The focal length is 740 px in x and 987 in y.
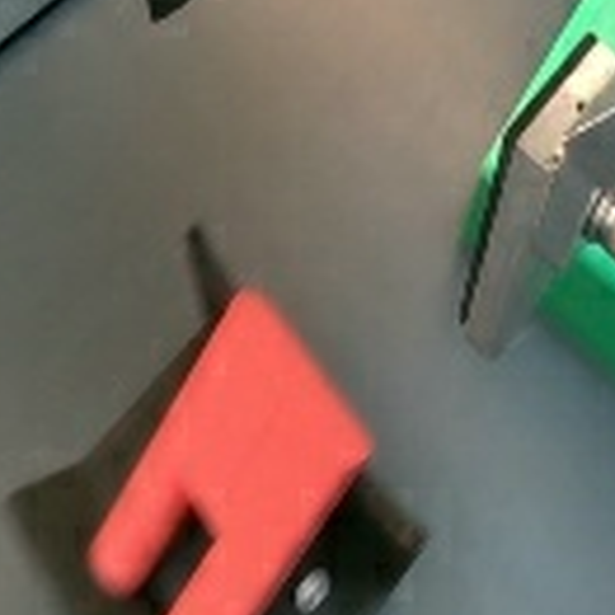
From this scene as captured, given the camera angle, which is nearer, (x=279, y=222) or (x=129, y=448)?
(x=129, y=448)

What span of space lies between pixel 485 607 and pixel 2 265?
25.0cm

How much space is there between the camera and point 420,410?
0.33m

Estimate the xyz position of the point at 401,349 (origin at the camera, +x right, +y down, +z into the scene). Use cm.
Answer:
(4.3, 1.4, 34.2)

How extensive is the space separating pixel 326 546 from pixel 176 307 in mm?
109

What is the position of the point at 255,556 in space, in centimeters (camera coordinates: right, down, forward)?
(-1.8, 6.4, 25.4)

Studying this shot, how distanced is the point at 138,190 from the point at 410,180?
136 millimetres

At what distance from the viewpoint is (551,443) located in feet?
1.08

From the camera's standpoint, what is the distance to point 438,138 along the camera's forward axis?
14.78 inches

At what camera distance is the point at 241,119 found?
0.38 metres

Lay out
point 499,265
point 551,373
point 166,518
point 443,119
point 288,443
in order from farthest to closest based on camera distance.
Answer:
point 443,119 → point 551,373 → point 166,518 → point 288,443 → point 499,265

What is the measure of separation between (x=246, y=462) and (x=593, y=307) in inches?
6.43

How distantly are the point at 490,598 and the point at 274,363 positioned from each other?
131 millimetres

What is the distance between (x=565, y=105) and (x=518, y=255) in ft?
0.07

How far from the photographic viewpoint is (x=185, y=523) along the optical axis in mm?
309

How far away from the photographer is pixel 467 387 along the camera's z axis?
0.34 metres

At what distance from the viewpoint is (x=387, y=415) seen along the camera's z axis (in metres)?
0.33

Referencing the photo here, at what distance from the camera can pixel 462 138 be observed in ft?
1.23

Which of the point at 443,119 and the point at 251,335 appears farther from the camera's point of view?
the point at 443,119

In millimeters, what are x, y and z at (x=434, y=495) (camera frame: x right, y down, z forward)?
(55, 61, 322)

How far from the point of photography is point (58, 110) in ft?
1.23

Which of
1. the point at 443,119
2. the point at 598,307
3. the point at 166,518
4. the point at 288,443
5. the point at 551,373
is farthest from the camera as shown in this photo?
the point at 443,119

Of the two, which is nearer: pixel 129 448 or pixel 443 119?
pixel 129 448
